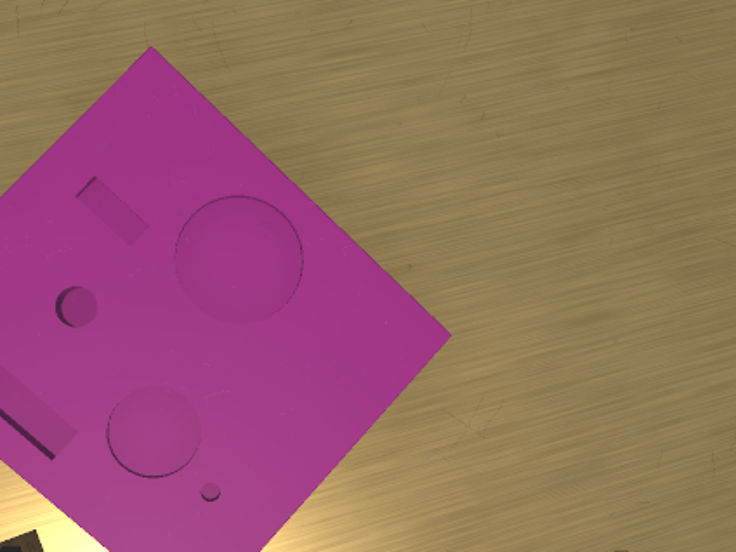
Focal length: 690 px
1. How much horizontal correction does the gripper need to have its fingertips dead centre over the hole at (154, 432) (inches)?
1.4 inches
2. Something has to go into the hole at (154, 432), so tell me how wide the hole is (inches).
1.2 inches
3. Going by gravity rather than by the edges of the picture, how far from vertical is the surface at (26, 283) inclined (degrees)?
90 deg
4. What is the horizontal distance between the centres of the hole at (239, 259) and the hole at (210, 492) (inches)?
3.1 inches
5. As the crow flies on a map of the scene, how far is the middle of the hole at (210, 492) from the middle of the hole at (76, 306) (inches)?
2.9 inches
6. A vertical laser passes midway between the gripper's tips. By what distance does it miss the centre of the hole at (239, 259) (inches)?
2.5 inches
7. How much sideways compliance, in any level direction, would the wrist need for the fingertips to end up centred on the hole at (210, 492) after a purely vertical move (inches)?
0.9 inches
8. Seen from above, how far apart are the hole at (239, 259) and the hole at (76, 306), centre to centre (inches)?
2.2 inches
